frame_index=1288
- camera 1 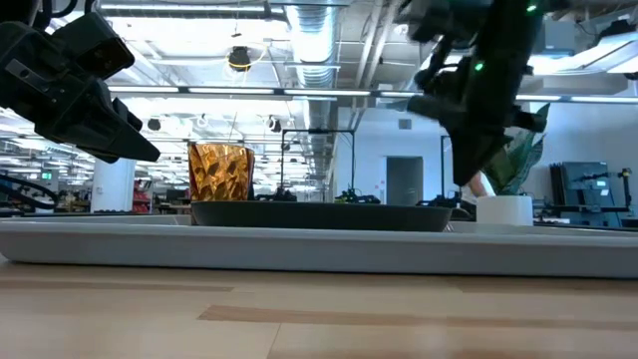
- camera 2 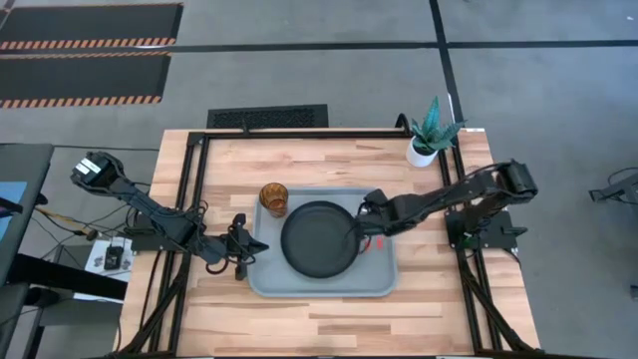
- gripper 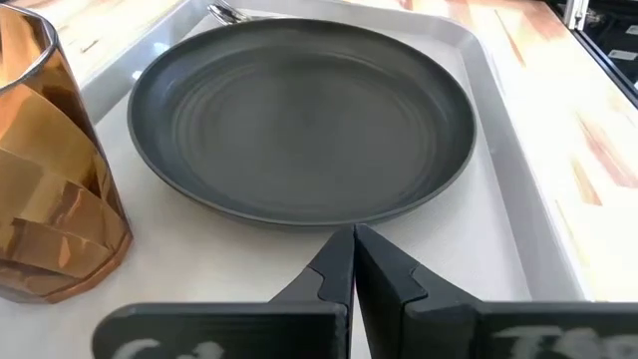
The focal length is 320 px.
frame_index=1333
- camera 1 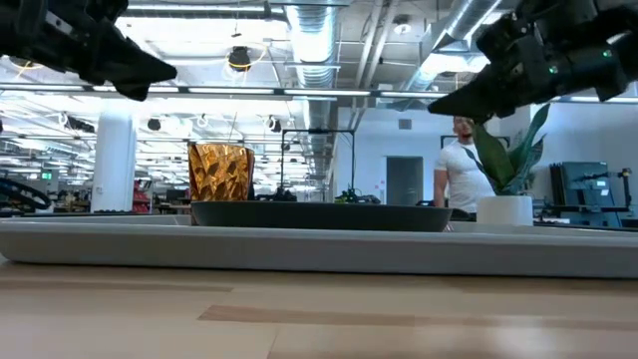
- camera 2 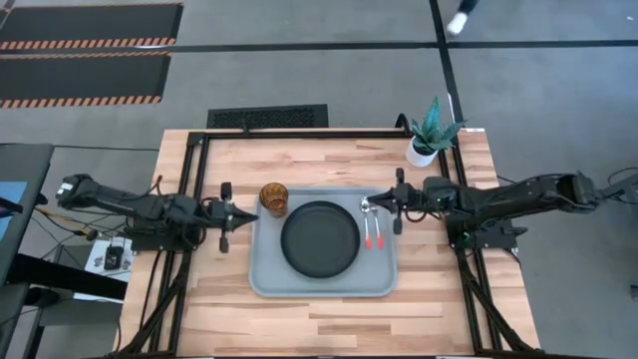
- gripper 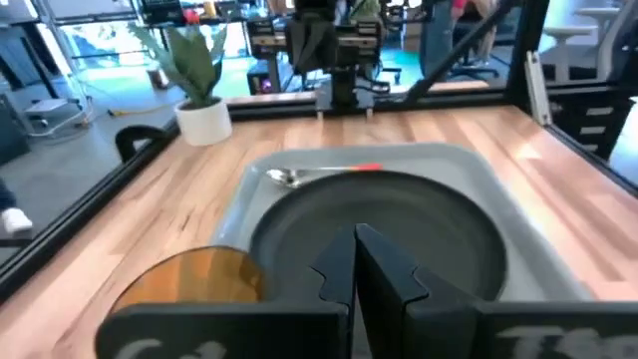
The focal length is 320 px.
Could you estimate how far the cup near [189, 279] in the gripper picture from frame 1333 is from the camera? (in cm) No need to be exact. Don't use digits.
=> twenty-two centimetres
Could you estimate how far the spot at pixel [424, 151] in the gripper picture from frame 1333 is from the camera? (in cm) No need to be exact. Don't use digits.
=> fifty-one centimetres
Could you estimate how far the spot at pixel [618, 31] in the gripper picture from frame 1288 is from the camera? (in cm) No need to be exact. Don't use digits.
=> fifty-five centimetres
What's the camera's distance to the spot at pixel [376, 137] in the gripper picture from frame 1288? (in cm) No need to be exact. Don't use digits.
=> twenty-six centimetres
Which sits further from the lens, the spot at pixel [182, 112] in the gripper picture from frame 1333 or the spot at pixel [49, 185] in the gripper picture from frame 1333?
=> the spot at pixel [49, 185] in the gripper picture from frame 1333
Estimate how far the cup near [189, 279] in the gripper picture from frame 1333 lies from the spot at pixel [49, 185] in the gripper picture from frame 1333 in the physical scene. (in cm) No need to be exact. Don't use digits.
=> two hundred ninety-three centimetres
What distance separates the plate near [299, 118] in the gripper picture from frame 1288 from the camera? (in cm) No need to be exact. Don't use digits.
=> twenty-seven centimetres
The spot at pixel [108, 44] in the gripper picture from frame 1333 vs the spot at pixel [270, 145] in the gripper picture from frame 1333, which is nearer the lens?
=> the spot at pixel [270, 145] in the gripper picture from frame 1333
